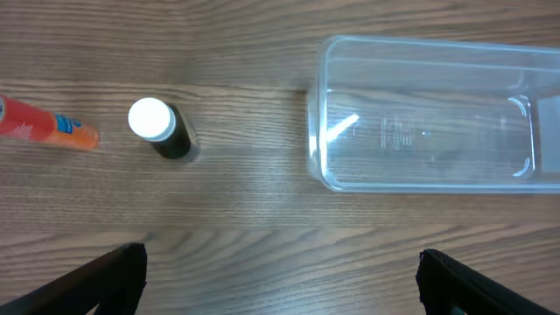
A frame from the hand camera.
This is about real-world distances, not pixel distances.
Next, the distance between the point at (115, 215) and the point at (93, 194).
Somewhere around 0.032 m.

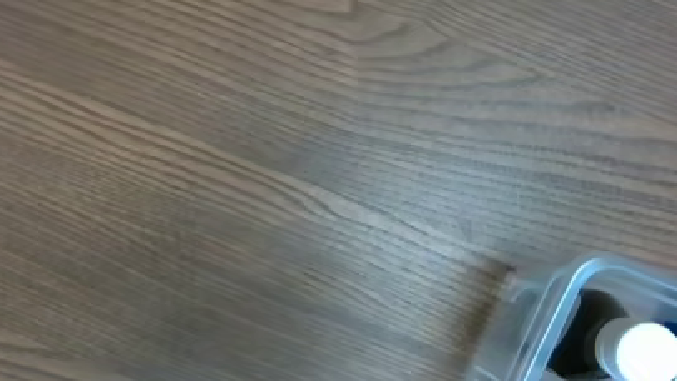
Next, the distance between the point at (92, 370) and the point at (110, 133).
Somewhere around 0.154 m.

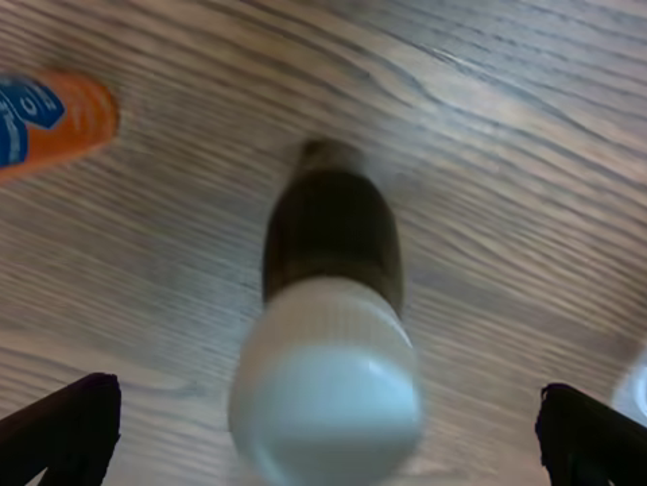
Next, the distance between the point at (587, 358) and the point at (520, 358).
Somewhere around 0.028 m.

